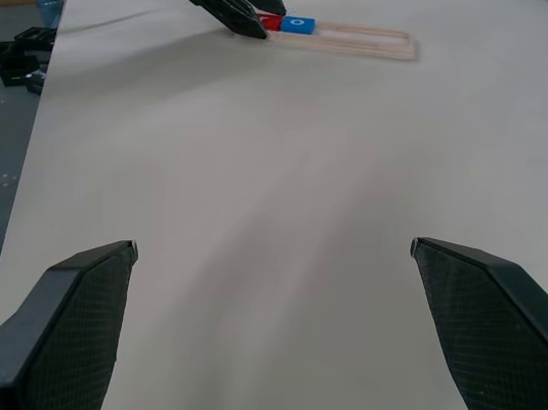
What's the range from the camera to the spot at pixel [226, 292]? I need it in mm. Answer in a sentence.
The spot at pixel [226, 292] lies at roughly 168 millimetres from the camera.
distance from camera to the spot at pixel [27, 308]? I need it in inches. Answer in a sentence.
The spot at pixel [27, 308] appears at a camera distance of 2.4 inches.
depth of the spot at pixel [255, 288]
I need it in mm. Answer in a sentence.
In this image, the depth of the spot at pixel [255, 288] is roughly 170 millimetres.
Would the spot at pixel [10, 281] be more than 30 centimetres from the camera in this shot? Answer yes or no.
no
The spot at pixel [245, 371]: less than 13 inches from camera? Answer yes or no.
yes
